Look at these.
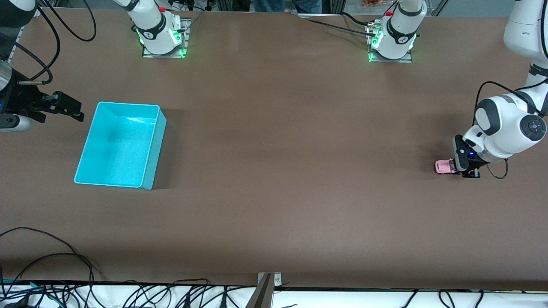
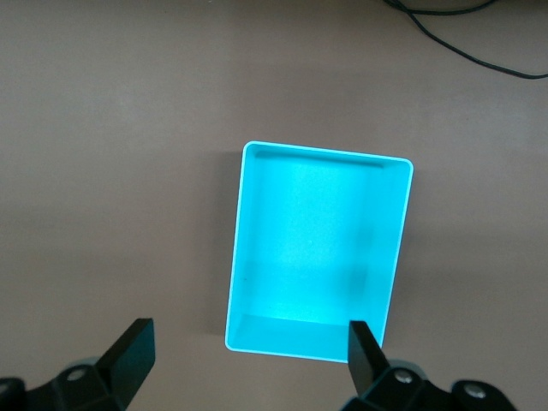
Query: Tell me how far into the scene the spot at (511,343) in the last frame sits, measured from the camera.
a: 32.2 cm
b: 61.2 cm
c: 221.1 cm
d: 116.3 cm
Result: b: 61.2 cm
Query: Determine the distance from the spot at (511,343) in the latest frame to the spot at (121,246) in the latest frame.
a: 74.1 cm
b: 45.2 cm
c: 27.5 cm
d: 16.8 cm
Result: a: 74.1 cm
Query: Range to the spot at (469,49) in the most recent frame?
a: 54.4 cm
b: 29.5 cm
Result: a: 54.4 cm
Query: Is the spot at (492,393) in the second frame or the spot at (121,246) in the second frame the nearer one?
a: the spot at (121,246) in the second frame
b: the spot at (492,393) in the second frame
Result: b: the spot at (492,393) in the second frame
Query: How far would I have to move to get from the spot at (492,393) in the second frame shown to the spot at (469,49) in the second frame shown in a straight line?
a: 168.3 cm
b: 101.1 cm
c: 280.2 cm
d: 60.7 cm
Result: d: 60.7 cm
